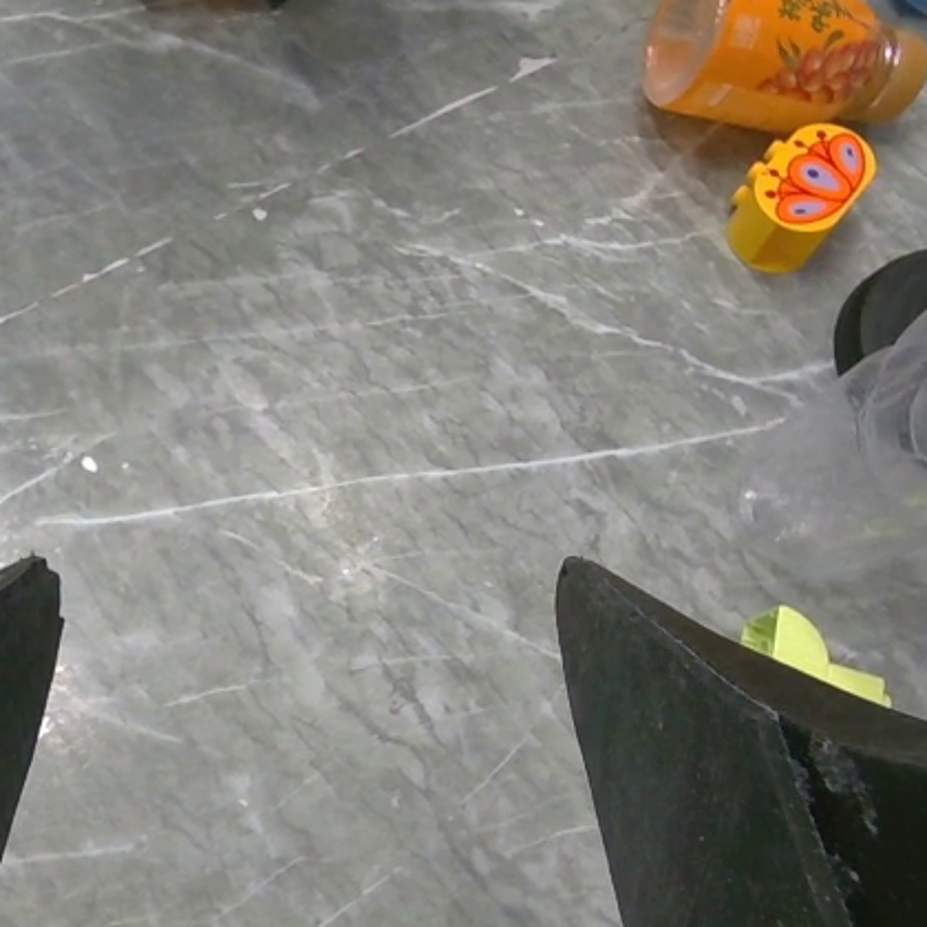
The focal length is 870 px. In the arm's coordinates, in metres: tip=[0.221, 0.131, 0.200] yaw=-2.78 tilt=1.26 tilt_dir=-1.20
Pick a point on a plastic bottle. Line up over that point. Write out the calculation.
Plastic bottle: pixel (910, 446)
Going straight down, the gripper lands at: (333, 713)
Offset right in the picture ≈ 0.172 m
Offset up in the picture ≈ 0.064 m
Picture right, in the arm's axes = (cos(yaw), sin(yaw)) = (cos(-2.78), sin(-2.78)) = (-0.935, -0.354)
Picture up, in the arm's axes = (-sin(yaw), cos(yaw)) = (0.354, -0.935)
Move = offset right × picture right + offset up × picture up = 0.172 × (-0.935, -0.354) + 0.064 × (0.354, -0.935) = (-0.138, -0.121) m
New position = tip + move = (0.221, 0.131) + (-0.138, -0.121) = (0.083, 0.010) m
Length of the move = √((-0.138)² + (-0.121)²) = 0.184 m
Lined up before the move (within 0.02 m)? 0.184 ≥ 0.02, so no
